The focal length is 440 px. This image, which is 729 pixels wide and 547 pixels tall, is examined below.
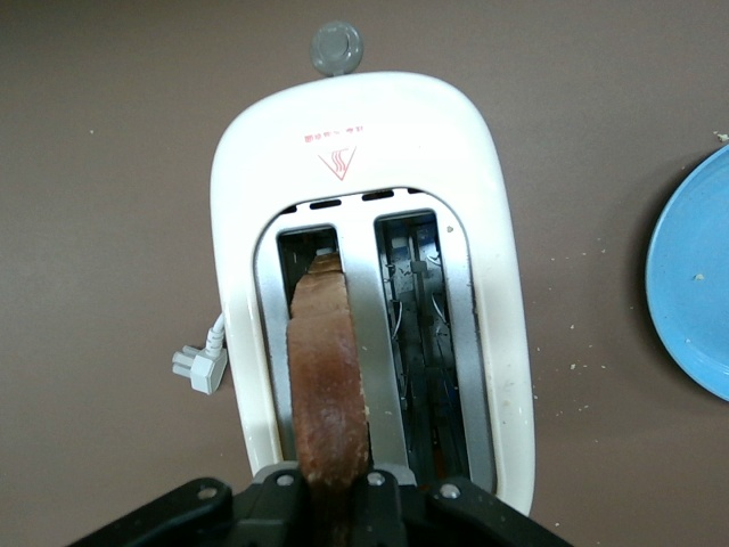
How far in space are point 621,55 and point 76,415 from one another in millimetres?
512

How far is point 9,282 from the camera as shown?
14.37 inches

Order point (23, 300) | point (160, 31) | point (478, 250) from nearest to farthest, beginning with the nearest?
point (478, 250)
point (160, 31)
point (23, 300)

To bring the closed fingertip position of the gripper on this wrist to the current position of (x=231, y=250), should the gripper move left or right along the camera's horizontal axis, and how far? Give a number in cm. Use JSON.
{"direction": "left", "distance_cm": 4.6}

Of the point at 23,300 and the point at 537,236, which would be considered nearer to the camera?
the point at 537,236

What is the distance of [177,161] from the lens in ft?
1.131

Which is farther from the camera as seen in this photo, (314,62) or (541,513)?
(541,513)

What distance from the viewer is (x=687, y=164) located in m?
0.314

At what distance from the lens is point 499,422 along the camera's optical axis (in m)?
0.179

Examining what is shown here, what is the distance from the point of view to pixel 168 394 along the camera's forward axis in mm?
362

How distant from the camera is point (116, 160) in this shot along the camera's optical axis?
0.349 meters

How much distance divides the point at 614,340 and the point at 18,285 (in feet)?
1.573

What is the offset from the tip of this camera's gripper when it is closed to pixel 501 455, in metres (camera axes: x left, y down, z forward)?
(-0.065, 0.010, 0.016)

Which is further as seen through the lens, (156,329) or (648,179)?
(156,329)

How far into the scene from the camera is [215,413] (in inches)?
14.17

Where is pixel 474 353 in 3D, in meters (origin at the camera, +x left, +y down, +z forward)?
(-0.043, 0.031, 0.179)

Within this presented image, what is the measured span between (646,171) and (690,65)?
7.7 centimetres

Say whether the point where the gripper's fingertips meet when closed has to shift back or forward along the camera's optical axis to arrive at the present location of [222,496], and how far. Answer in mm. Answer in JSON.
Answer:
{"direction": "back", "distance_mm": 55}

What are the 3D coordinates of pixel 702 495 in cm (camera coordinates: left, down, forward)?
(-25.4, 16.5, 33.4)

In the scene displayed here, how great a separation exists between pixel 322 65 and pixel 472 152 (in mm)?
76

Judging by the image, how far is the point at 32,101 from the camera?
350 mm

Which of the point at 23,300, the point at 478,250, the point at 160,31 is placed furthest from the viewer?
the point at 23,300

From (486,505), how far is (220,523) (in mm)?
64

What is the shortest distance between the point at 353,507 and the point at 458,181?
0.123 meters

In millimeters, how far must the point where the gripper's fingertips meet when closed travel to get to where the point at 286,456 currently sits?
38

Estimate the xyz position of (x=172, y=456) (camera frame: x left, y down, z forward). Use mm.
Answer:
(164, 149, 367)

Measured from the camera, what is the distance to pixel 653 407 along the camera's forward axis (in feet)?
1.087
